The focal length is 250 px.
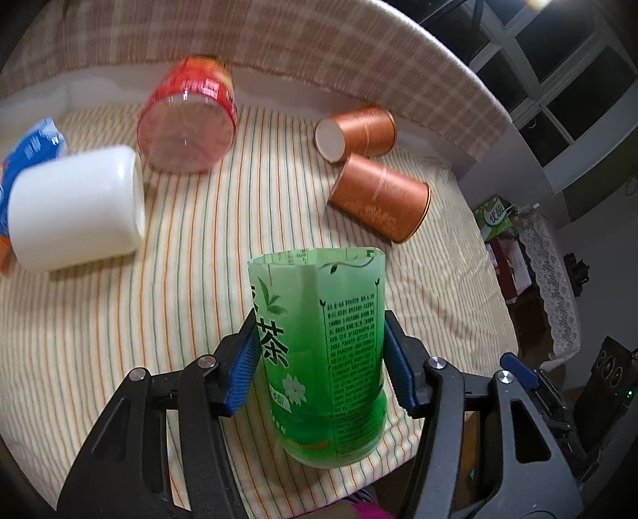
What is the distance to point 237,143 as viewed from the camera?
9.09 inches

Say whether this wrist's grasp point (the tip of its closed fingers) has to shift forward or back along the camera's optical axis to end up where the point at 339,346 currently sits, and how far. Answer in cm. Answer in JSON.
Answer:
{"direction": "back", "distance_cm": 4.4}

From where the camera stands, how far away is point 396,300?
233 mm

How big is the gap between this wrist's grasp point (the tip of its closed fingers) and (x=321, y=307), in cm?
5.1

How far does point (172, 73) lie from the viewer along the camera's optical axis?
0.139m

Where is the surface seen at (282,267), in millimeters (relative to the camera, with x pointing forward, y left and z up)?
(82, 12, -5)

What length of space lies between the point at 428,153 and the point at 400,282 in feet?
1.003

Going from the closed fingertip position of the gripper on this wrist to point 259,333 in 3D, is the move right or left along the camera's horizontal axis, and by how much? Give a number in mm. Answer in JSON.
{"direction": "left", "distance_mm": 25}

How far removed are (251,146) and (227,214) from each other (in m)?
0.093

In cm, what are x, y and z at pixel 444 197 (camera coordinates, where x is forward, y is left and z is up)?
(36.9, -21.2, 9.5)

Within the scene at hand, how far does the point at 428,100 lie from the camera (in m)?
0.288

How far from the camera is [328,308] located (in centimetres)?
8.3

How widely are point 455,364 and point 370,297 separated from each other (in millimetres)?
230

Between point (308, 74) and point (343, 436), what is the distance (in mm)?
324

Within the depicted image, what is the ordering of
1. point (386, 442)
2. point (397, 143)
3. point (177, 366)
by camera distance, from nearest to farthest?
point (177, 366) → point (386, 442) → point (397, 143)

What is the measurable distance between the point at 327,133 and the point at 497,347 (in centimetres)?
38.8

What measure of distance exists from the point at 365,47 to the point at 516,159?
1.819 feet

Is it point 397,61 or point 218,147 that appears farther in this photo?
point 397,61

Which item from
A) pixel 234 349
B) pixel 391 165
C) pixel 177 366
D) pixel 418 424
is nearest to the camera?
pixel 234 349

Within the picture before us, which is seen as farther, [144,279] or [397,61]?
[397,61]

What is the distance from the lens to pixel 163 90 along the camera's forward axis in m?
0.121

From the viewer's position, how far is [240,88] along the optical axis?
0.760 ft

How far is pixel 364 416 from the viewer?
0.311 feet

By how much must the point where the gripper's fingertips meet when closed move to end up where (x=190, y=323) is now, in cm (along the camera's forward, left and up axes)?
(1.5, 8.7, -1.2)

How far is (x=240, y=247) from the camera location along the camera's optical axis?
186mm

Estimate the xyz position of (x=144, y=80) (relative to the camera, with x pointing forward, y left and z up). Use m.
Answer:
(0.167, 0.193, 0.191)

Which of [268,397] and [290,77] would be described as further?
[290,77]
